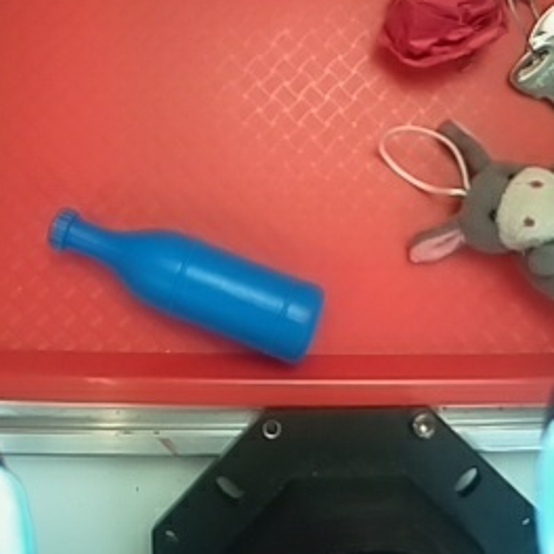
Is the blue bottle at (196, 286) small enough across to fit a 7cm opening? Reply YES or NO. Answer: YES
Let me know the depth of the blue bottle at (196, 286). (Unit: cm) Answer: about 26.3cm
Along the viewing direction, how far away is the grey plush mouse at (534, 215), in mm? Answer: about 258mm
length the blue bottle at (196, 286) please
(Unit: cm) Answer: about 11.2cm
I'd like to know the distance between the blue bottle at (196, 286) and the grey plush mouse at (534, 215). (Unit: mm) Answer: about 130mm
